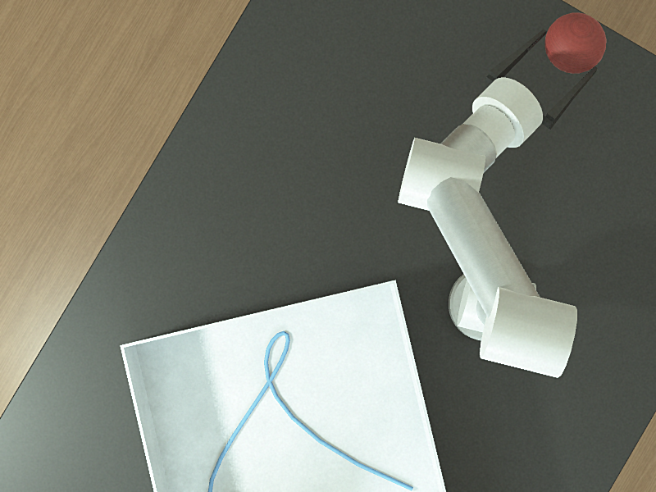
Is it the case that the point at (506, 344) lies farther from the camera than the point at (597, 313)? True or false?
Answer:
false
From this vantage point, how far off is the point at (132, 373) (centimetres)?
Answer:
approx. 196 cm
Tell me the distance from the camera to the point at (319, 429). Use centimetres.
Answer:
approx. 204 cm
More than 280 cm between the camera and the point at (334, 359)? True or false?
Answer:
false
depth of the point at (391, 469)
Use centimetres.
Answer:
approx. 204 cm
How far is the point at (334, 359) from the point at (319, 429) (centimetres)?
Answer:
approx. 11 cm
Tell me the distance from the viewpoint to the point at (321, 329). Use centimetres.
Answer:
approx. 205 cm
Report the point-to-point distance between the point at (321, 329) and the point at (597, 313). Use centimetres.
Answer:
approx. 41 cm
